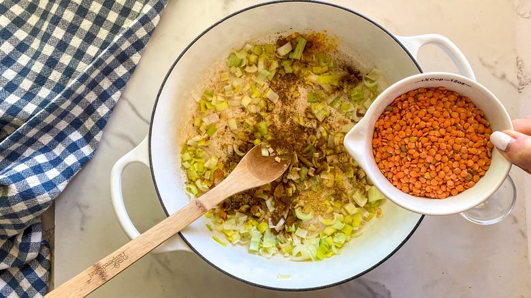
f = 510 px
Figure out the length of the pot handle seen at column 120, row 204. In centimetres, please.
9.6 cm
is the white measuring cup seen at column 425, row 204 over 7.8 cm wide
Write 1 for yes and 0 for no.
1
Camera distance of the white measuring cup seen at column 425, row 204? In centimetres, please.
44.6 cm
